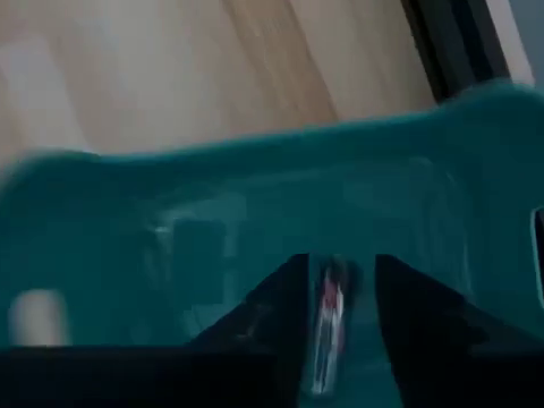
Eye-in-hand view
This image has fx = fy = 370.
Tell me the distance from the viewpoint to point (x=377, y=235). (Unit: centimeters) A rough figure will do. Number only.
14

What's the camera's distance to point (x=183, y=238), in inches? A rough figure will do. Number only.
5

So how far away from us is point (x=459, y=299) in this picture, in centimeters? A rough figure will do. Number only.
7

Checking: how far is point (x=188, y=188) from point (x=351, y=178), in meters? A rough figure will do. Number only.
0.06

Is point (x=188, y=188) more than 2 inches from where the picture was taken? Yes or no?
yes

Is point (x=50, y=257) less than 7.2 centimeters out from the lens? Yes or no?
no

